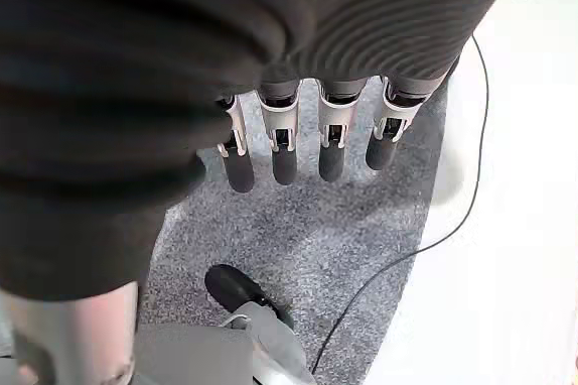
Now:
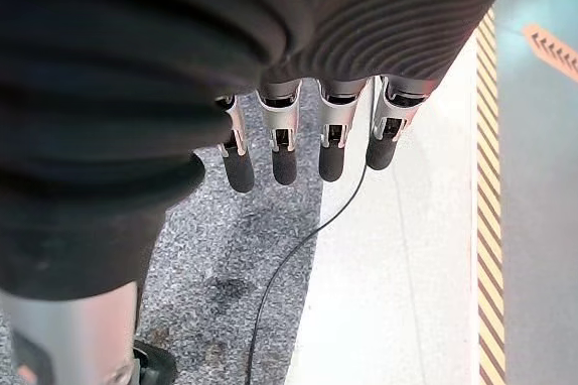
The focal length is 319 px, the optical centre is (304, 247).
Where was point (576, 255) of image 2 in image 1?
out of view
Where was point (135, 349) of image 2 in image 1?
[261, 296]
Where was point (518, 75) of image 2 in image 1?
out of view
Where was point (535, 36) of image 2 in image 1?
out of view
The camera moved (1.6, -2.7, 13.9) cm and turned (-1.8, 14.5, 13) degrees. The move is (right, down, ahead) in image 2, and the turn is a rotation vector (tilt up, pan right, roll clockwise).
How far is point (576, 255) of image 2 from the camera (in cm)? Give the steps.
Match in image 1: out of view, so can't triangulate
Estimated depth ≈ 95.4 cm
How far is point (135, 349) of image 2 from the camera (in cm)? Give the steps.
Match in image 1: (261, 296)
Lens distortion: small
With the camera's turn undone = (261, 296) rotated by (1.8, -14.5, -13) degrees = (187, 307)
Shift in x = 187 - 135 = 52 px
Pixels from centre = 187 - 304 = -117 px
Depth = (focal length × move right - pixels from centre × move ahead) / shift = (319 × 1.6 - (-117) × 13.9) / 52 = (510.4 - (-1626.3)) / 52 = 2136.7 / 52 = 41.1 cm
